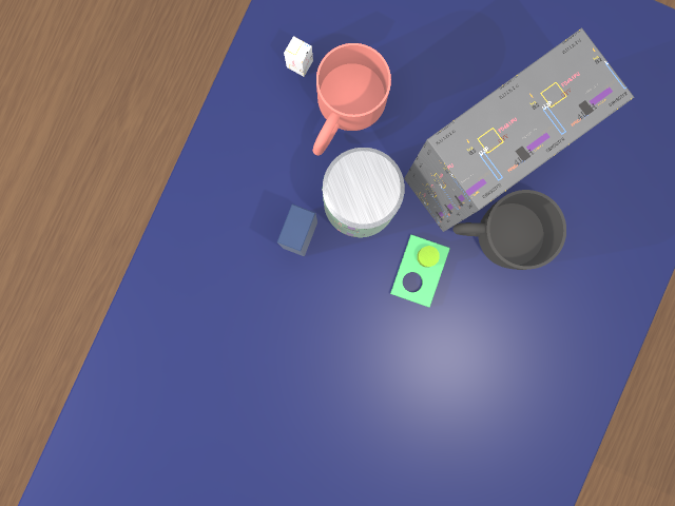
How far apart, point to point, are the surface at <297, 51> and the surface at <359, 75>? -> 78 mm.
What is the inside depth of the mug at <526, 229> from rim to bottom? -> 61 mm.
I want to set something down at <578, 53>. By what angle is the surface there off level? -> 0 degrees.
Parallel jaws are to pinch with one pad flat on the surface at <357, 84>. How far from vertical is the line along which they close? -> 0 degrees.
